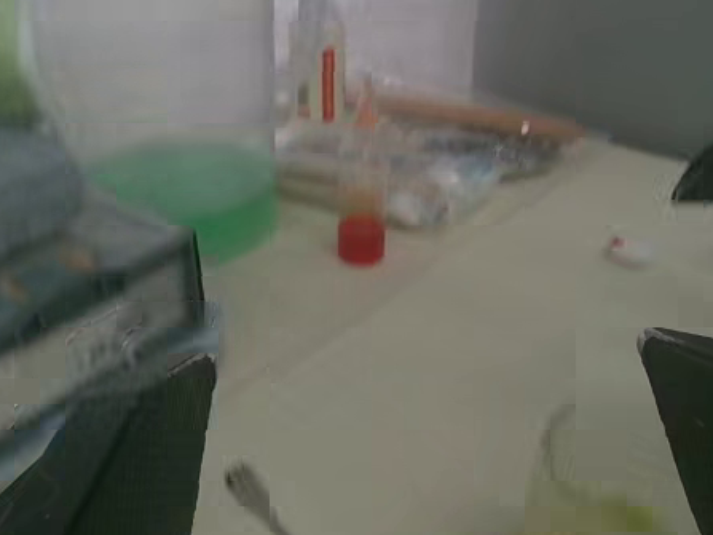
Figure out whether the spot at (426, 372) or the spot at (297, 56) is nearer the camera. Should be the spot at (426, 372).
camera to the spot at (249, 318) distance pls
Report lengths in cm. Roughly 43.6 cm.
What's the depth to the spot at (72, 372)? Report lengths in cm. Close to 30.6 cm.
Would you say the spot at (691, 471) sits under 6 cm away from the camera? No
